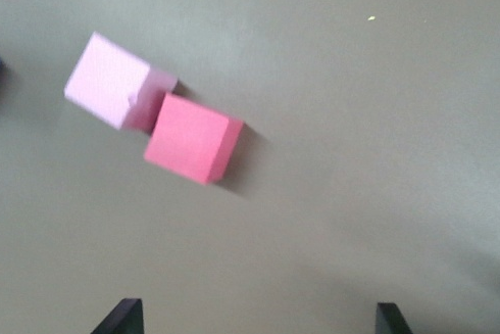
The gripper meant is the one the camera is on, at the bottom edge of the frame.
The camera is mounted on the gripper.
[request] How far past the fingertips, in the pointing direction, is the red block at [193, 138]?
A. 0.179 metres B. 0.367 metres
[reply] A
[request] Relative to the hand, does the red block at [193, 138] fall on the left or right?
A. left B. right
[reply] A
